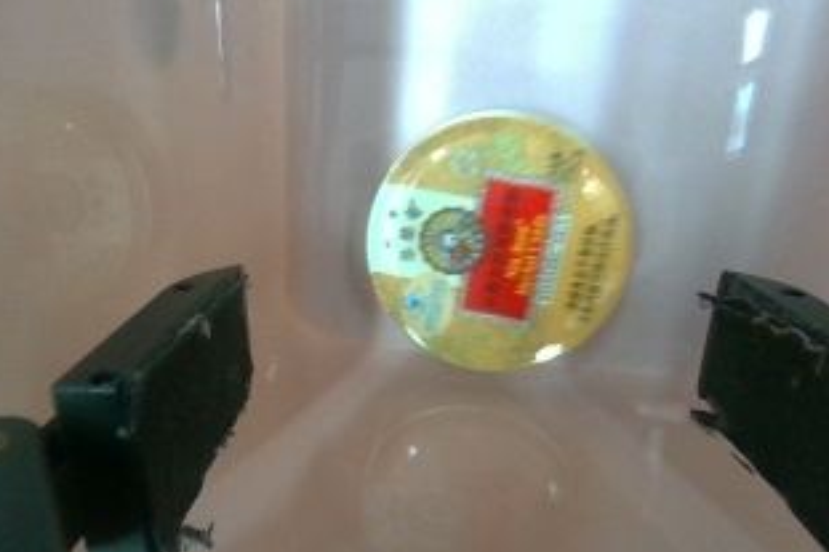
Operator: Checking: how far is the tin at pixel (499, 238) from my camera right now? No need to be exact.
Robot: I'd say 6 in.
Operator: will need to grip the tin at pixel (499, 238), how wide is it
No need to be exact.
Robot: Just about 3 in.
